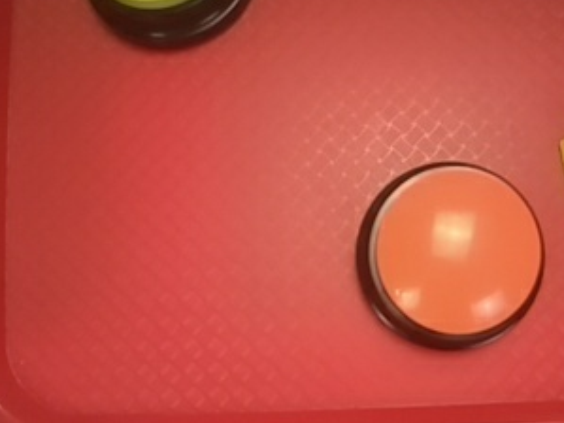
Operator: Between the surface at (404, 244) and the surface at (125, 176), what's closest to the camera?
Robot: the surface at (404, 244)
Operator: The surface at (455, 102) is how far from the camera? In inches, please.
Robot: 12.0 inches
Operator: Compute the depth of the surface at (85, 206) in camera coordinates. In inches, please.
Robot: 12.5 inches
Operator: The surface at (125, 176) and the surface at (4, 23): distance? In inches, please.
Robot: 4.0 inches
Operator: Estimate the camera's range to the surface at (451, 25). In inches, please.
Robot: 12.3 inches
Operator: What is the depth value of the surface at (34, 267)? In inches, please.
Robot: 12.3 inches
